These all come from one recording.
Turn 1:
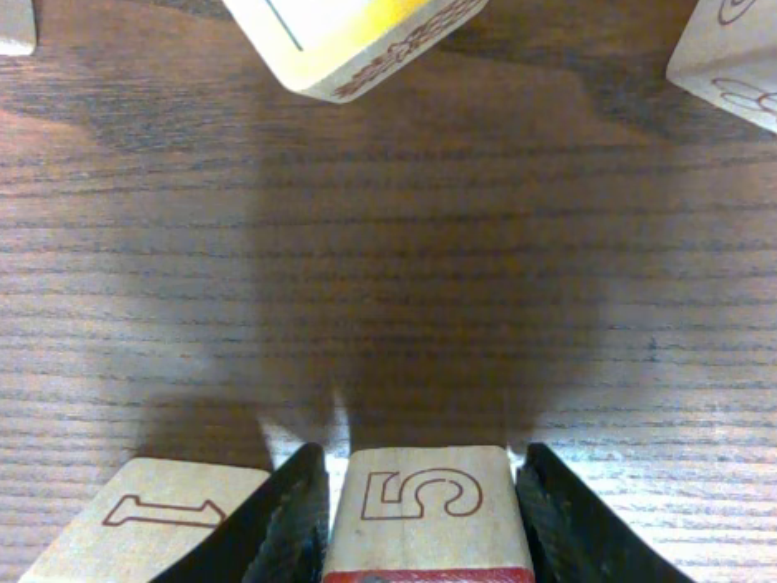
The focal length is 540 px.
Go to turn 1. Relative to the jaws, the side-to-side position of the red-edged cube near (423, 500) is 0.002 m to the right.
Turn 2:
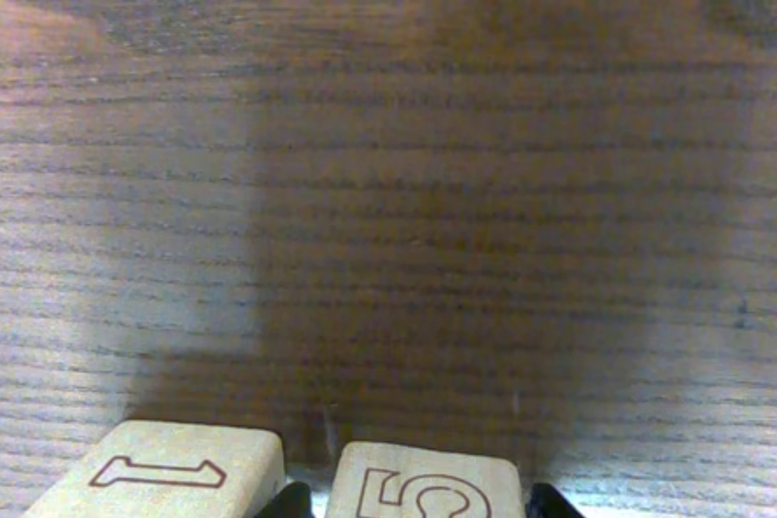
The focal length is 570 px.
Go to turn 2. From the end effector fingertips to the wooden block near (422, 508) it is 0.013 m.
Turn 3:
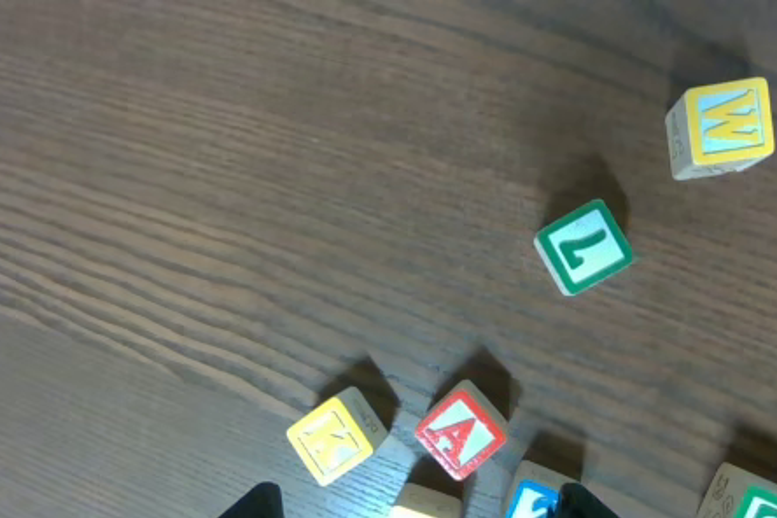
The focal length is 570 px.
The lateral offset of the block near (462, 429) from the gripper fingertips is 0.022 m to the right.
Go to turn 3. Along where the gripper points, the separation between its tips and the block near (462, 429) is 0.123 m.
